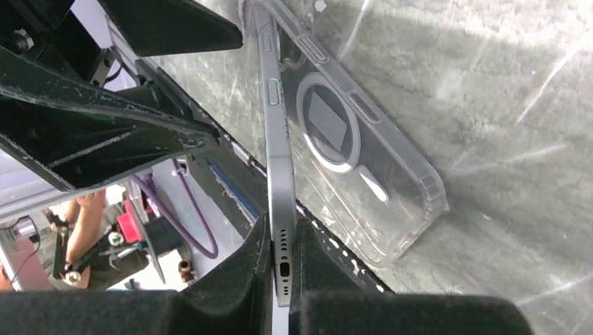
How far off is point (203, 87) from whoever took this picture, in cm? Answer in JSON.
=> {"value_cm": 37}
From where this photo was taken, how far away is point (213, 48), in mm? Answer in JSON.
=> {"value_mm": 246}
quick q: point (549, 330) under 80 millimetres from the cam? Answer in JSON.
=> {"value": false}
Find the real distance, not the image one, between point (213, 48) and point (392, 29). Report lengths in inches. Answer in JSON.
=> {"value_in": 5}
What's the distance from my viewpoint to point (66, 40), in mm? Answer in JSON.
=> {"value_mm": 219}
